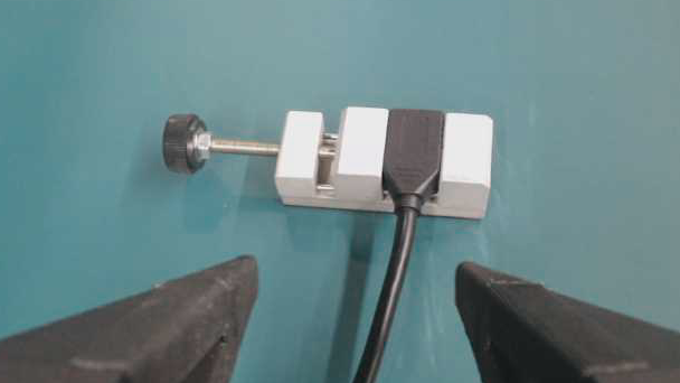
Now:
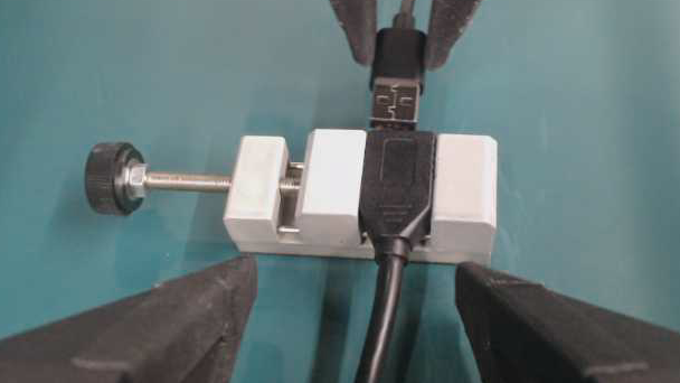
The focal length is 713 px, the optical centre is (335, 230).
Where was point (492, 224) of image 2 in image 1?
[487, 185]
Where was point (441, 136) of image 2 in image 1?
[448, 114]
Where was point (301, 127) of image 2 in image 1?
[336, 101]
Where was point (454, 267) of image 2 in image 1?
[457, 219]
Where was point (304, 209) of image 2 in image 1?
[338, 171]
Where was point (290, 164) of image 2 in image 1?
[325, 134]
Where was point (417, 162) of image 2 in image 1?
[429, 135]
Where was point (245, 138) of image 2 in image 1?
[291, 112]
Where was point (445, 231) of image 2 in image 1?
[450, 190]
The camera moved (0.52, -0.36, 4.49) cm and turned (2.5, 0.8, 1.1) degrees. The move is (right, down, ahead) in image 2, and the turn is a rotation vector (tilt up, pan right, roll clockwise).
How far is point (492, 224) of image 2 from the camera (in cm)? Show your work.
Match in image 1: (487, 185)
Lens distortion: small
Corrected for the turn = (487, 185) rotated by (-2.5, -0.8, -1.1) degrees = (476, 213)
Disparity in x = 476 - 492 = -16 px
Pixels from centre = 476 - 335 = 141 px
Depth = (focal length × move right - pixels from centre × move ahead) / disparity = (713 × 0.52 - 141 × 4.49) / (-16) = (370.76 - 633.09) / (-16) = -262.33 / (-16) = 16.4 cm
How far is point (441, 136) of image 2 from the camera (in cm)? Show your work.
Match in image 1: (448, 114)
Lens distortion: small
Corrected for the turn = (448, 114) rotated by (-2.5, -0.8, -1.1) degrees = (435, 144)
Disparity in y = 144 - 136 = 8 px, too small to triangulate
Depth by eye ≈ 17.6 cm
